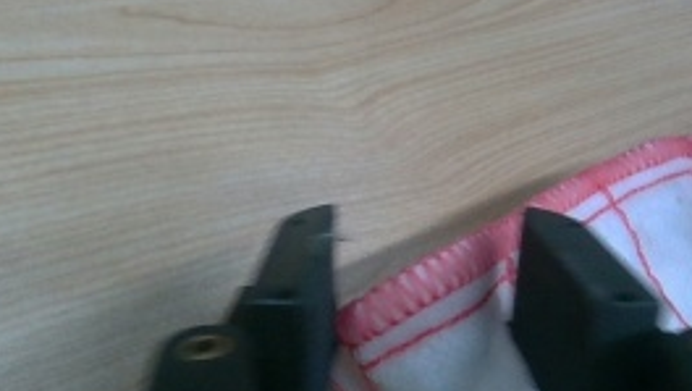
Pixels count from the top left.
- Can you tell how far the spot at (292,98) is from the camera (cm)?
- About 16.7 centimetres
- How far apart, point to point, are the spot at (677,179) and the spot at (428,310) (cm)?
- About 8.7 centimetres
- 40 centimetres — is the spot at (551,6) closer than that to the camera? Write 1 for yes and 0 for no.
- 1
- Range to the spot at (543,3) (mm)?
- About 242 millimetres
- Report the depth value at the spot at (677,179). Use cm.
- About 14.3 centimetres
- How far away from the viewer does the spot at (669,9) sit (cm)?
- About 27.9 centimetres
